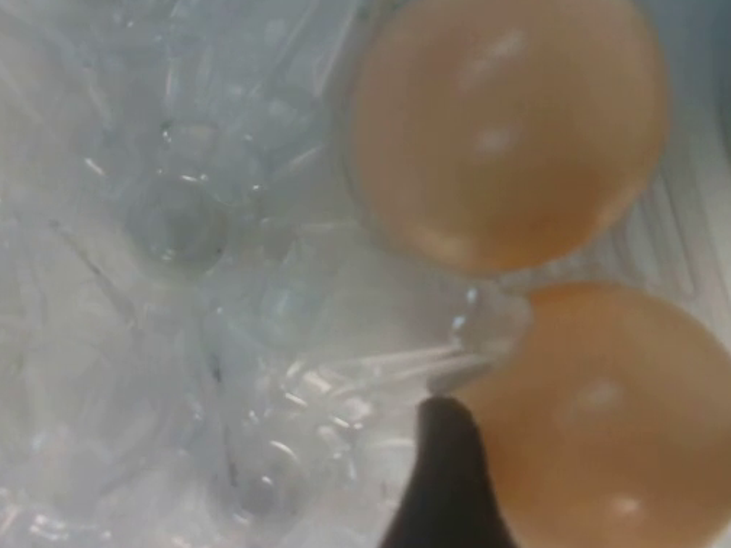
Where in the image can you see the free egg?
[508, 110]

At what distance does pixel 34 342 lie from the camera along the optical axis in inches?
5.83

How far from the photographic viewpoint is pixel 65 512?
15.0 cm

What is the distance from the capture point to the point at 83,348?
14.9 centimetres

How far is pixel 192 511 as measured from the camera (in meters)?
0.15

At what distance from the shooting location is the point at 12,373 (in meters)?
0.15
